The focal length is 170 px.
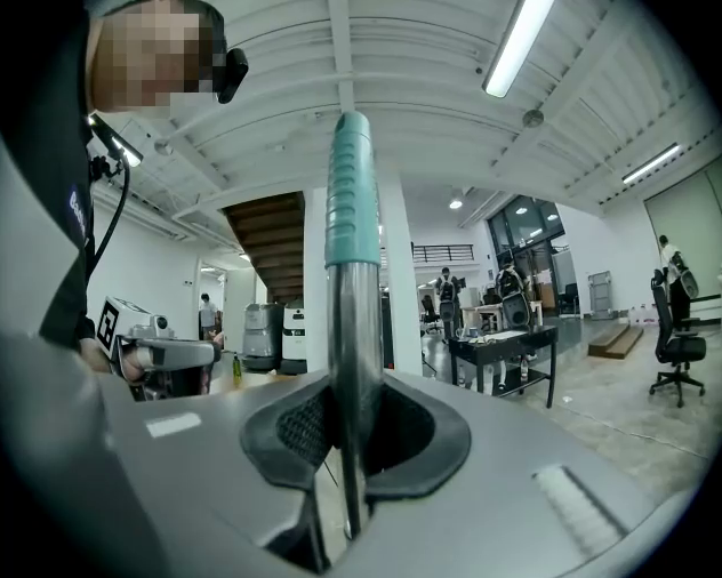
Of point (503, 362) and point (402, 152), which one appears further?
point (402, 152)

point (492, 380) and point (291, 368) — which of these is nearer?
point (492, 380)

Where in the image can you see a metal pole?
(353, 339)

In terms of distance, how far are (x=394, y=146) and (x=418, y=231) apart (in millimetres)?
5703

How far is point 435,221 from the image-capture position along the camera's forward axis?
22.145 ft

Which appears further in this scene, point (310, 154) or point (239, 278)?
point (239, 278)

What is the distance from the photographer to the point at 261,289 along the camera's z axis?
363.2 cm

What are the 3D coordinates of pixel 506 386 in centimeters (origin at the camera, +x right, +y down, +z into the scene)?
(130.0, 89.1, 116.7)

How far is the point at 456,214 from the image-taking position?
22.046 feet

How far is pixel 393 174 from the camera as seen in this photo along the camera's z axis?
159.1 centimetres

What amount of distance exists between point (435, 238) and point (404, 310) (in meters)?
6.38

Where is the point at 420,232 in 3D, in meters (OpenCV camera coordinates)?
(2.499, -2.347, 6.759)

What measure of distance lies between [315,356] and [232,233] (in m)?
2.88

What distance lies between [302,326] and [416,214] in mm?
6616

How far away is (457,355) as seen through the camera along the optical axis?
4.549 feet

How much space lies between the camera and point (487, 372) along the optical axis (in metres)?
1.15

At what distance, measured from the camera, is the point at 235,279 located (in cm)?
358.8

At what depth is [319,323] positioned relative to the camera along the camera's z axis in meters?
1.78
